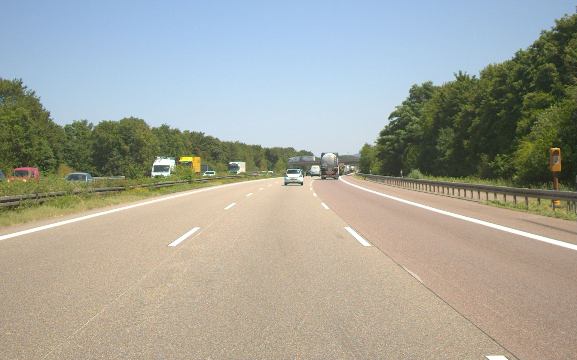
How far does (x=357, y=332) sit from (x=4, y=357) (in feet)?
10.5

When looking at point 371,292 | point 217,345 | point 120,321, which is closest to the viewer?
point 217,345

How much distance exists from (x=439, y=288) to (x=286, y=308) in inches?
105

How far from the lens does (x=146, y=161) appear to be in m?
61.3

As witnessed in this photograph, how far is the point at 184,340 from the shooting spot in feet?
29.8

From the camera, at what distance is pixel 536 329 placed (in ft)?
31.8

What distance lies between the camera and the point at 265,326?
32.7ft

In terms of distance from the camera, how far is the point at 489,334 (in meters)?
9.42

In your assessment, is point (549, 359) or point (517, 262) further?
point (517, 262)

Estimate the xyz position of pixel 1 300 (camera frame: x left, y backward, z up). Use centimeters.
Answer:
(324, -1168, -140)

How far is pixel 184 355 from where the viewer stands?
8301mm

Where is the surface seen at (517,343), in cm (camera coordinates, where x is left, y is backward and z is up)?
(-201, -896, -145)

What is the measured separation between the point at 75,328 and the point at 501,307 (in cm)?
462

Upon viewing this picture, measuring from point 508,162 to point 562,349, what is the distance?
2849 inches

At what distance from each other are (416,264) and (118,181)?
35086mm

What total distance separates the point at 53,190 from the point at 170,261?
20153mm

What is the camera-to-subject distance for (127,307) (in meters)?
11.1

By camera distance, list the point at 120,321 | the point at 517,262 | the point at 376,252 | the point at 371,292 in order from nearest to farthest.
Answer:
the point at 120,321 → the point at 371,292 → the point at 517,262 → the point at 376,252

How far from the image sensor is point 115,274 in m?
14.5

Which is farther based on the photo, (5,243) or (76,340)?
(5,243)

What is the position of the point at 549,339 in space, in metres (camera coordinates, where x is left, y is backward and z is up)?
(-2.34, -9.14, -1.44)

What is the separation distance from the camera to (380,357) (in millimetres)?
8250

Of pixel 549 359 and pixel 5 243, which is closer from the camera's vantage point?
pixel 549 359
